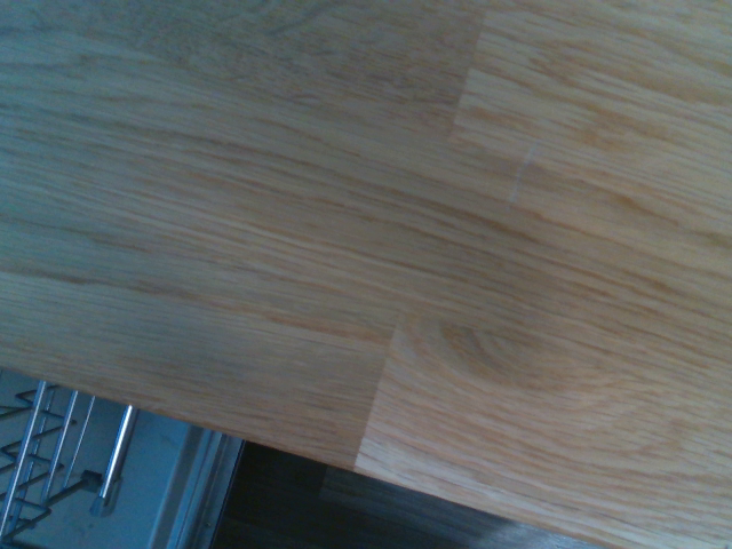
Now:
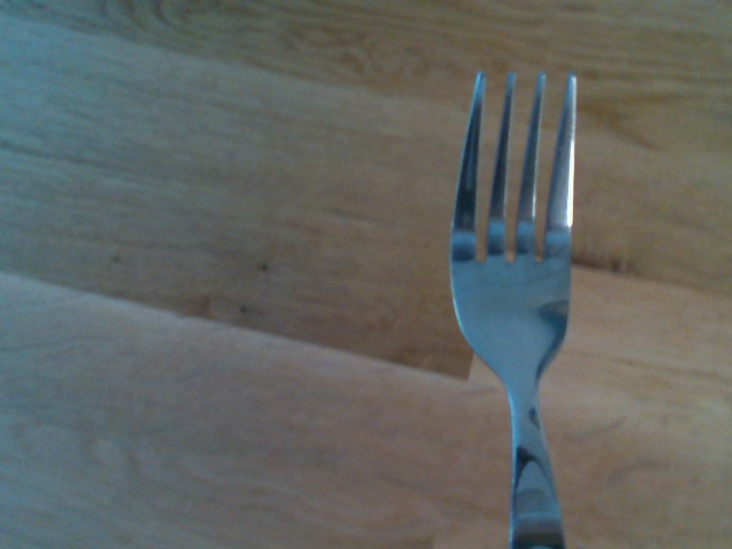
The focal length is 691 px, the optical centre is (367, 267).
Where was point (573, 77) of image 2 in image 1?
out of view
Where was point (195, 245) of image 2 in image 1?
out of view
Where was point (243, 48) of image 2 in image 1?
out of view
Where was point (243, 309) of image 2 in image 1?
out of view
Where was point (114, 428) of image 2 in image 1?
out of view
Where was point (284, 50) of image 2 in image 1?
out of view
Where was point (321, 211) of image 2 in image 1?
out of view
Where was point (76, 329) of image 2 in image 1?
out of view
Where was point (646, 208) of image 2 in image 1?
out of view
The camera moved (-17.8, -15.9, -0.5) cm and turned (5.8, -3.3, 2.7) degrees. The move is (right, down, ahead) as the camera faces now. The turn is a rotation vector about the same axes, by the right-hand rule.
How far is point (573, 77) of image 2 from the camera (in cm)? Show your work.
In image 1: out of view, so can't triangulate
Depth by eye ≈ 25.1 cm
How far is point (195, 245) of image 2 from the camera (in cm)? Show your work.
In image 1: out of view, so can't triangulate
Depth by eye ≈ 25.3 cm
